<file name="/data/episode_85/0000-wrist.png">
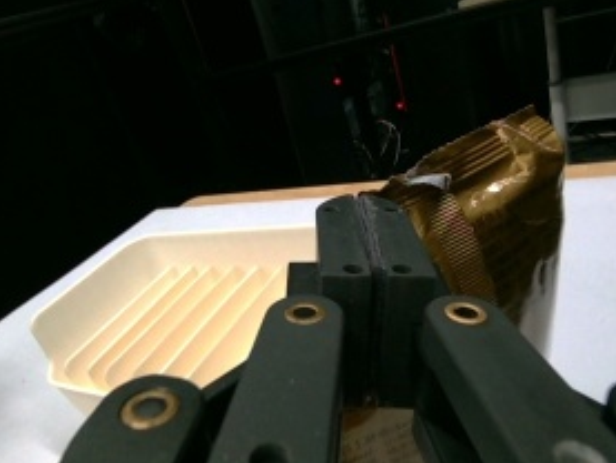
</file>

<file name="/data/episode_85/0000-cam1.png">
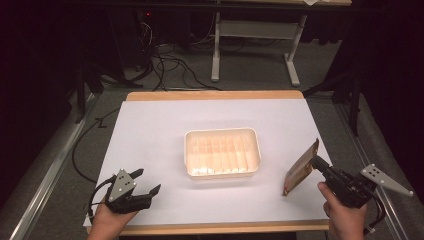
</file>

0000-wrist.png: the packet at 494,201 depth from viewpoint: 11 centimeters
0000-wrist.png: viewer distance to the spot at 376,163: 204 centimeters
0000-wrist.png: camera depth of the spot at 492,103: 181 centimeters
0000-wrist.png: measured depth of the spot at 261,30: 148 centimeters
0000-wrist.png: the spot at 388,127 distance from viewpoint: 205 centimeters
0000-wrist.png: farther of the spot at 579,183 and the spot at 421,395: The spot at 579,183
